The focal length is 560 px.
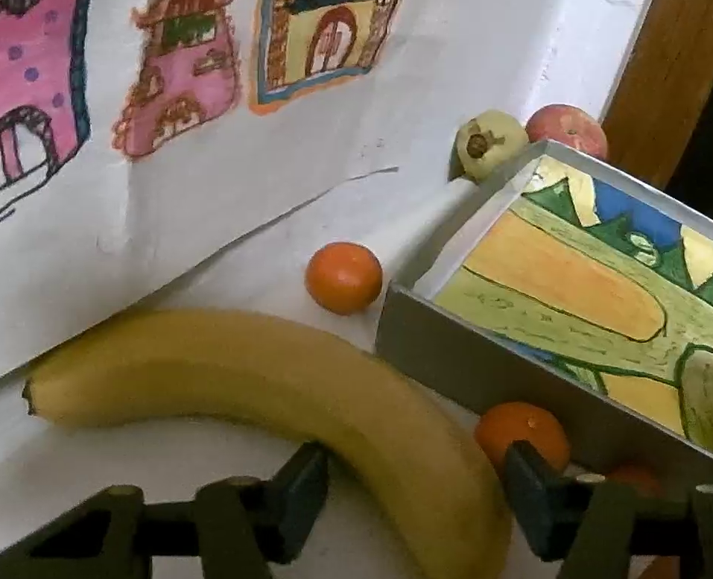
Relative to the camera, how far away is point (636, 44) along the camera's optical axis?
1.270ft

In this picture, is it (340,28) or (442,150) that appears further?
(442,150)

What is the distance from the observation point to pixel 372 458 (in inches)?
5.98

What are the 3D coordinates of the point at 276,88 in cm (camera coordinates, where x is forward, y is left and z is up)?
(18.0, 2.8, 6.9)

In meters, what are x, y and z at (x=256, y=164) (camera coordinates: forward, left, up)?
(0.193, 0.036, 0.045)

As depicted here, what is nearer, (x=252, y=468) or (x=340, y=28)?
(x=252, y=468)

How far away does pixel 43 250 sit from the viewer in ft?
0.41

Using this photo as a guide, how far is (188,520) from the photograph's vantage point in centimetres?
9.3

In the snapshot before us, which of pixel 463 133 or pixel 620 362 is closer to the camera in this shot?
pixel 620 362

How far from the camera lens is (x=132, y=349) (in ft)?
0.51

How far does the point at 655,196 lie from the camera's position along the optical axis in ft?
1.17

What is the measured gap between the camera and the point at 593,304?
0.28 m

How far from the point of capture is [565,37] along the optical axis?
0.42 meters

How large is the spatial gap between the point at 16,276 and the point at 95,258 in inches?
1.00

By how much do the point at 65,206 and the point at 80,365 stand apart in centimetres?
4.8

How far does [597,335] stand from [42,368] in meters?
0.24

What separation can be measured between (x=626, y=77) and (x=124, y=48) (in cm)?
42.0

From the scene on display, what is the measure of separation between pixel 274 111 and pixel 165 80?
2.14 inches

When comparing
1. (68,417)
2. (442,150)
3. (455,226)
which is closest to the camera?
(68,417)

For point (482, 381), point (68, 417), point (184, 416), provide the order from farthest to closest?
point (482, 381)
point (184, 416)
point (68, 417)

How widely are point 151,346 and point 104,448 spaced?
3.7 cm

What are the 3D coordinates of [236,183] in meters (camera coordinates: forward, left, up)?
(0.188, 0.042, 0.037)

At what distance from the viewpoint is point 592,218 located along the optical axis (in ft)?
1.20
